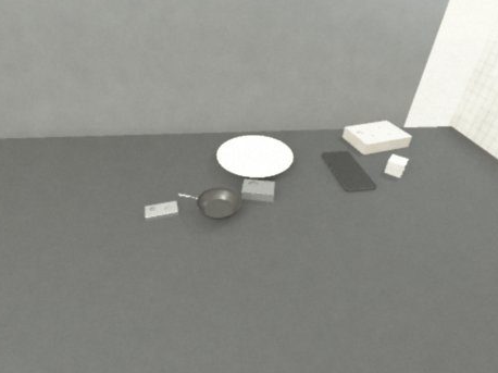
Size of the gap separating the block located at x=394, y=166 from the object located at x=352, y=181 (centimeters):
4.8
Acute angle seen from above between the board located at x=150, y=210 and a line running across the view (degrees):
18
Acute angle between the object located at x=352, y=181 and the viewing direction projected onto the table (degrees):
11
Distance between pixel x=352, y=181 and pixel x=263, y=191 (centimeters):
20.7
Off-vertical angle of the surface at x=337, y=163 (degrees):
89
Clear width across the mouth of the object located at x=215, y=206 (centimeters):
8.5
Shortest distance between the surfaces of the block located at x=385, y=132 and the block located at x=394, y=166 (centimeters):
6.0
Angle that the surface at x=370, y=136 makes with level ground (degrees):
0
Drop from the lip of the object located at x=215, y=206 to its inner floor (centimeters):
1.9
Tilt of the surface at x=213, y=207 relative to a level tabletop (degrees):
1
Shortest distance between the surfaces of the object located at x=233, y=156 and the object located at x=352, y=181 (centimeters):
8.3
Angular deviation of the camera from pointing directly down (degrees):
51
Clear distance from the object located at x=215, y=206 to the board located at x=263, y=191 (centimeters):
1.5
